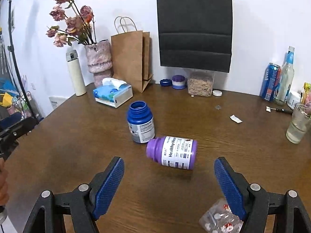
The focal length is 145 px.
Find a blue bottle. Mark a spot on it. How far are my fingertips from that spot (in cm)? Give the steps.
Where the fingertips would meet: at (170, 158), depth ~ 12.9 cm
Blue bottle: at (140, 125), depth ~ 32.6 cm
Forward = object depth - fingertip depth = 32.6 - 12.9 = 19.7 cm
Right of the fingertips ~ -6.6 cm
Down from the fingertips ~ -2.2 cm
Distance = sqrt(forward**2 + right**2 + down**2) = sqrt(19.7**2 + (-6.6)**2 + (-2.2)**2) = 20.9 cm
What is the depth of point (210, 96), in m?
0.556
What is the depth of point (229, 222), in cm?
14.8
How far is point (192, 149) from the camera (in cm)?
26.8
